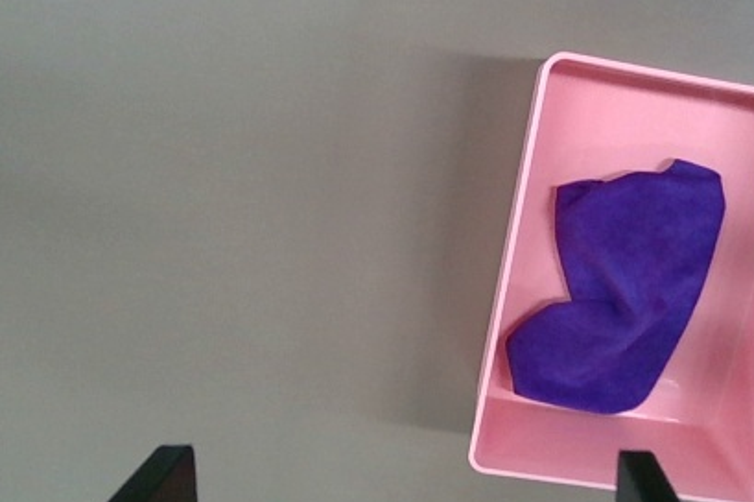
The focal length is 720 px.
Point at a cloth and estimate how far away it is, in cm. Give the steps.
Position in the image: (638, 231)
Endpoints: (573, 407), (652, 172)
Span in the image = sqrt((652 - 573)^2 + (407 - 172)^2) = 248 px
Real span: about 21.6 cm
Distance from the camera = focal length * real span / span in the image = 720 * 21.6 / 248 = 62.7 cm
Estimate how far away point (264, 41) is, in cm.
55.5
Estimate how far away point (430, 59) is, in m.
0.561
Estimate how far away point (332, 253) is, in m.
0.601
